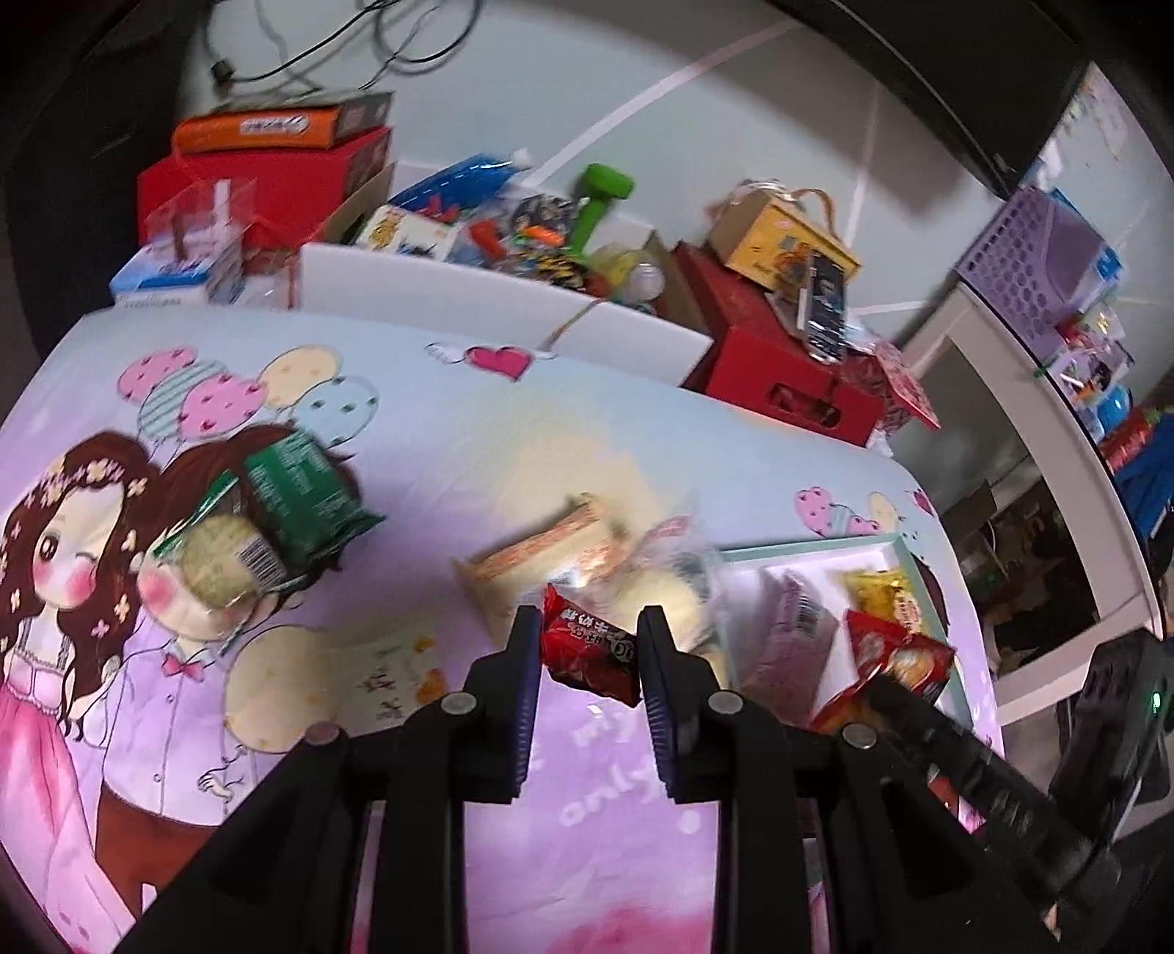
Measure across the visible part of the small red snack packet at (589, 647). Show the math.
Physical size ≈ 2.1 cm
Opposite edges: (567, 686), (606, 621)
Apparent size = √((606 - 567)² + (686 - 621)²) = 76 px
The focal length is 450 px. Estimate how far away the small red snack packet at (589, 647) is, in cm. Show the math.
Distance = focal length · physical size / apparent size = 450 · 2.1 / 76 = 12.4 cm
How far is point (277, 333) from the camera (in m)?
0.277
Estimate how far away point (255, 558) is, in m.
0.178
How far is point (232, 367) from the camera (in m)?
0.244
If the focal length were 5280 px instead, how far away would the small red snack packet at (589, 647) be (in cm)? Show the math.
Distance = focal length · physical size / apparent size = 5280 · 2.1 / 76 = 145.9 cm
